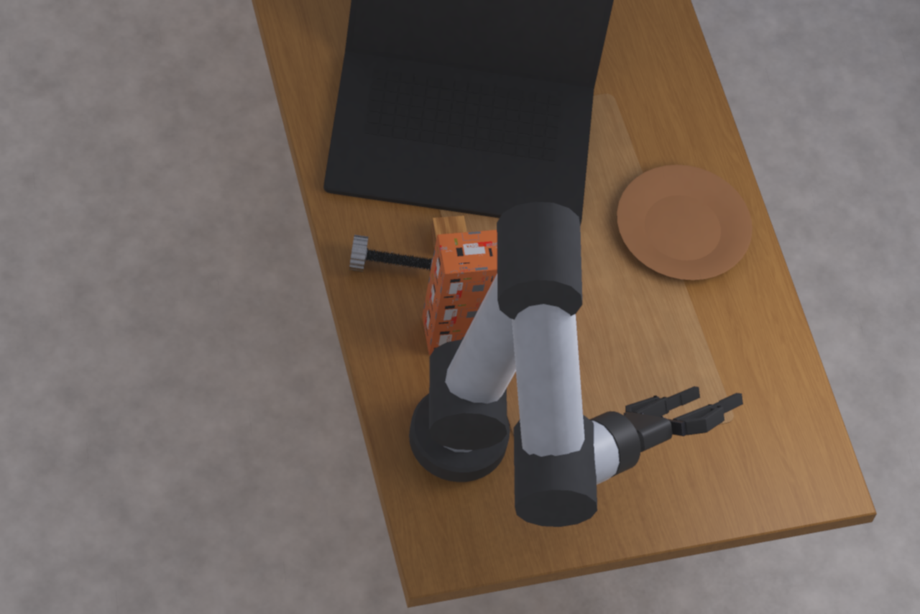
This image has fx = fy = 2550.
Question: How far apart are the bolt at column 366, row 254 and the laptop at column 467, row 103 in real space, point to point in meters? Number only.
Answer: 0.30

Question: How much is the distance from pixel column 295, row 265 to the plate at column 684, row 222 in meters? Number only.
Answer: 0.85

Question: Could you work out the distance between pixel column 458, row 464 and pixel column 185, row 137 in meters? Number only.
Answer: 1.19

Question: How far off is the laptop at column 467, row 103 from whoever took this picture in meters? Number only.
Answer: 3.54

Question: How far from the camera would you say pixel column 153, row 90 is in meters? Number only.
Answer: 4.26

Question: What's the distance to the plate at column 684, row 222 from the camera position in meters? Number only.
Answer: 3.49

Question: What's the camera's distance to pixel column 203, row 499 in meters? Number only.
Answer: 3.88

